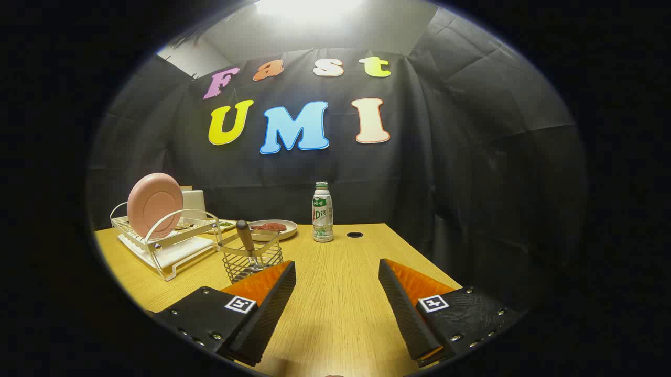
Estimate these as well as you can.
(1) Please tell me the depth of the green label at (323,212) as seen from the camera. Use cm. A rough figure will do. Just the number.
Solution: 48
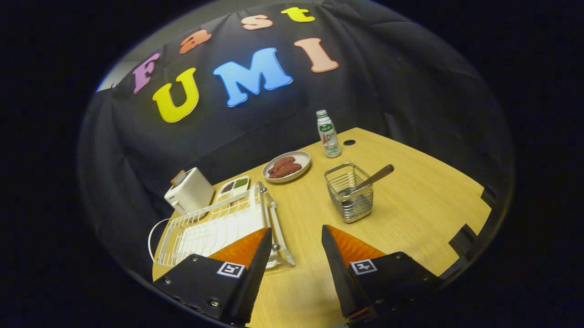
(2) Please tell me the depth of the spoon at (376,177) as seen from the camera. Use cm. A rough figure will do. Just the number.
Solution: 20
